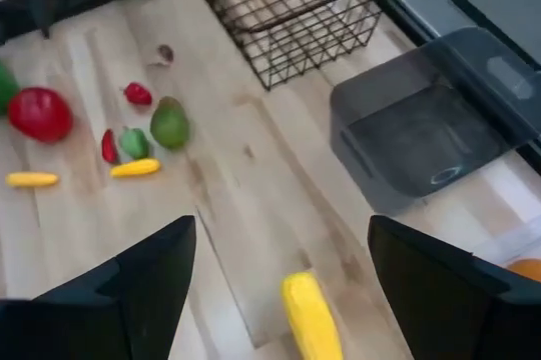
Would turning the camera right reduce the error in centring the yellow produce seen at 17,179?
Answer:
no
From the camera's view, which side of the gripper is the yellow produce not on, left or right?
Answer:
right
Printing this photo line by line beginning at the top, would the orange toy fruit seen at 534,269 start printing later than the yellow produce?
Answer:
yes
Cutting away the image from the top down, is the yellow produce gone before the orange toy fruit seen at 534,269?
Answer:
yes
